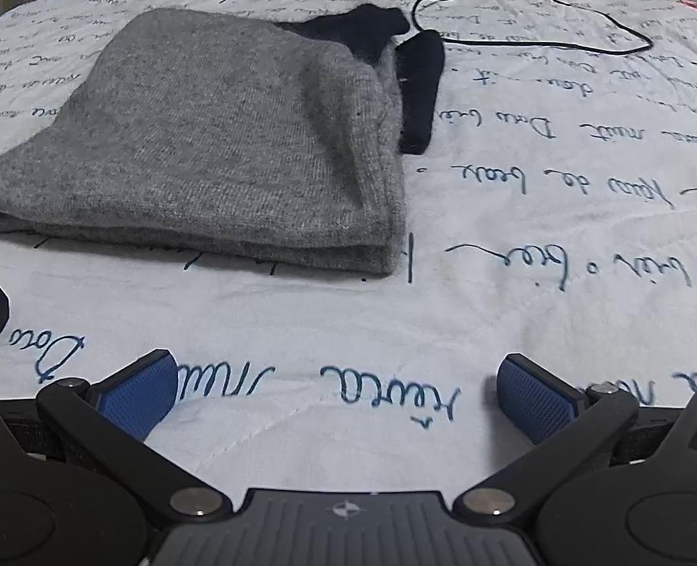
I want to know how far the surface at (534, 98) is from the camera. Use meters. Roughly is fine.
0.30 m
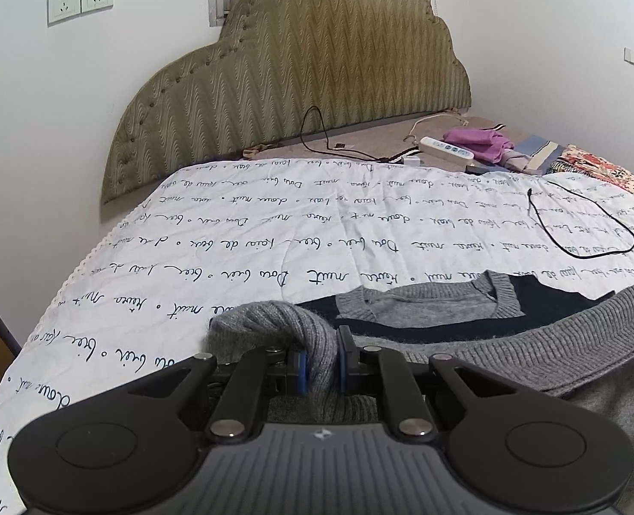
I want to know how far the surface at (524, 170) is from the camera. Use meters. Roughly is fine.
0.83 m
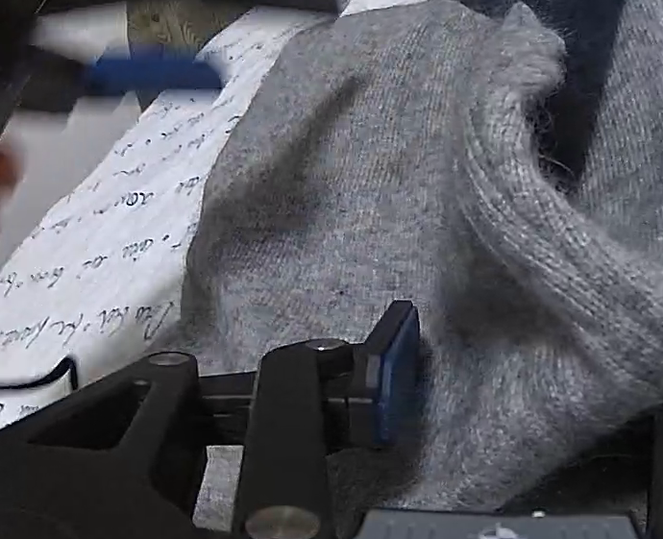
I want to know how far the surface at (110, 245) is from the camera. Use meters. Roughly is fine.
0.49 m
